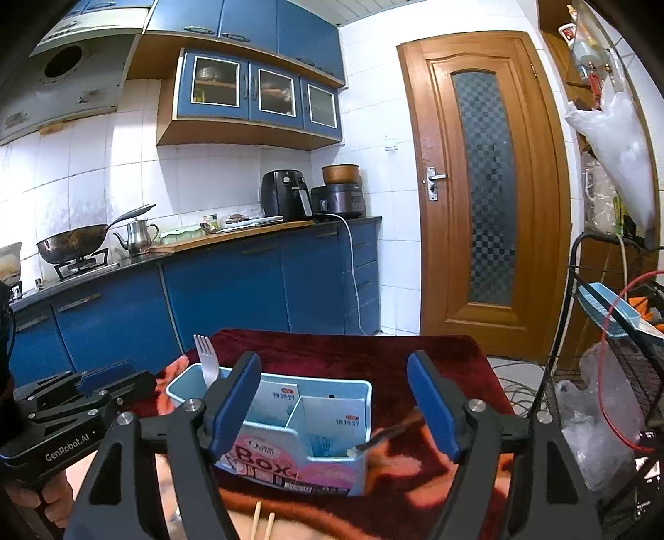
* **camera range to pixel (140, 237) (meters):** 0.850
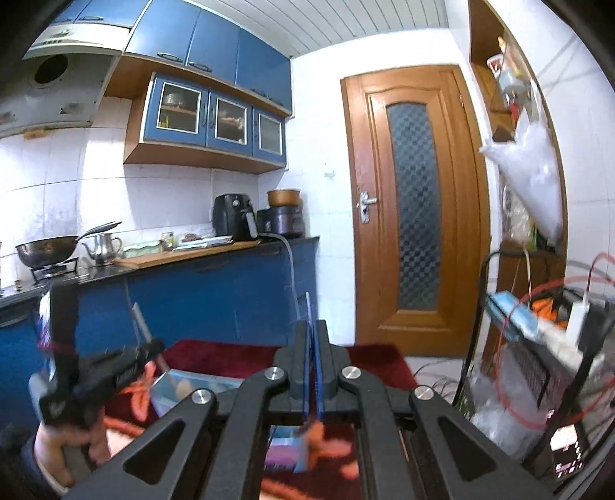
* **camera range to pixel (371, 205) (meters):** 1.313
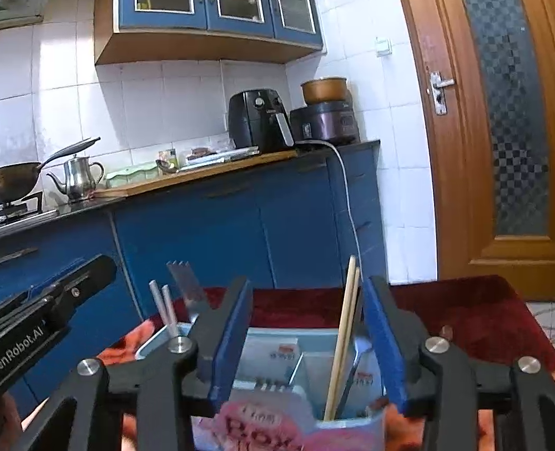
* **camera range to pixel (351, 423) (meters):** 0.177
